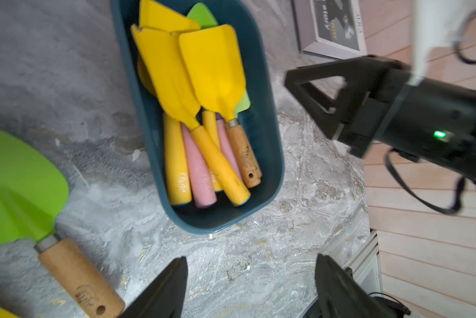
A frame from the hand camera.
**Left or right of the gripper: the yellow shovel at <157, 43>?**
Left

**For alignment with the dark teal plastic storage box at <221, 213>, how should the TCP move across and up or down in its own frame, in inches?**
Left: 1.4 inches, down: 2.2 inches

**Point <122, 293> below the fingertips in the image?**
Yep

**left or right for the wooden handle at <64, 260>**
Left

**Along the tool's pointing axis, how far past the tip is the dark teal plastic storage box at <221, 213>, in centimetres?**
9.7 centimetres

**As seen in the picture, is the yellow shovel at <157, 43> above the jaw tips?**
Yep

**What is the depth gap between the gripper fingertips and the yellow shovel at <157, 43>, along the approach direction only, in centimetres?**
13.4 centimetres

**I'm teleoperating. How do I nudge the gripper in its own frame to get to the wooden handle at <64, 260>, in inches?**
Left: 6.2 inches, down: 1.9 inches, forward: 1.4 inches

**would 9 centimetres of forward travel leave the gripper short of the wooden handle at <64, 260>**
Nope

